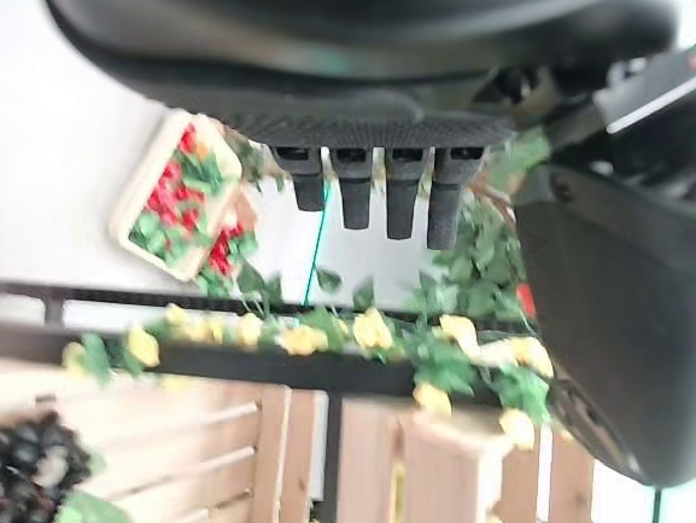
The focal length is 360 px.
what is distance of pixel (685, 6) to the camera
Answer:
1.7 in
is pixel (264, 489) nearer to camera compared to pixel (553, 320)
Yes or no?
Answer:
no
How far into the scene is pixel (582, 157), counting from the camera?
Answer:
2.6 in
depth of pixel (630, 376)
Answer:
3.2 in
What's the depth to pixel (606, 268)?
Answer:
2.9 in
